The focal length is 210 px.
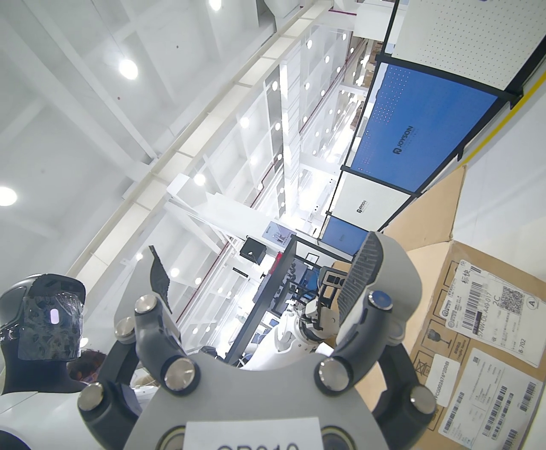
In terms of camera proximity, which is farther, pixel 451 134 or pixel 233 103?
pixel 233 103

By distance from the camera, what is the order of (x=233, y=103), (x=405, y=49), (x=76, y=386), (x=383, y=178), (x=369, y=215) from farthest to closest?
(x=233, y=103) → (x=369, y=215) → (x=383, y=178) → (x=405, y=49) → (x=76, y=386)

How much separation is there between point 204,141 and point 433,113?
3726 mm

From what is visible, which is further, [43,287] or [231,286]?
[231,286]

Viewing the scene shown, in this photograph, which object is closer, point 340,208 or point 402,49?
point 402,49

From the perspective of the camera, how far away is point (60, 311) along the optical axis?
472 millimetres

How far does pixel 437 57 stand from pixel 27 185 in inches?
204.46

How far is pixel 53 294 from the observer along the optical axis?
1.559 ft

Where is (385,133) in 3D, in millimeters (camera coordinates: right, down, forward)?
(1385, -1098, 2147)

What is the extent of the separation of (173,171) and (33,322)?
4082 mm

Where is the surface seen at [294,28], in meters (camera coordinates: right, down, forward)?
(0.899, -5.187, 4.715)

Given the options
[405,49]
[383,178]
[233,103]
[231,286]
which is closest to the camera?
[405,49]

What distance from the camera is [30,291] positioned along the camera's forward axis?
44.3cm

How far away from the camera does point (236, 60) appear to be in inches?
180.26

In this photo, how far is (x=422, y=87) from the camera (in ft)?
5.326

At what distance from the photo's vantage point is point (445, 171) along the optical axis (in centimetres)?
210.2

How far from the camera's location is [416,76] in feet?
5.187

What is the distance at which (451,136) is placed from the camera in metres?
1.812

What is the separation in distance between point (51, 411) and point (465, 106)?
2.845 meters

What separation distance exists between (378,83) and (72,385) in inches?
105.76

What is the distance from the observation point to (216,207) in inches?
192.18

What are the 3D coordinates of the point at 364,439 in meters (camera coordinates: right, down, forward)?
(0.028, 0.055, 0.053)

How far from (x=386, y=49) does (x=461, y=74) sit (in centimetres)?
62.4
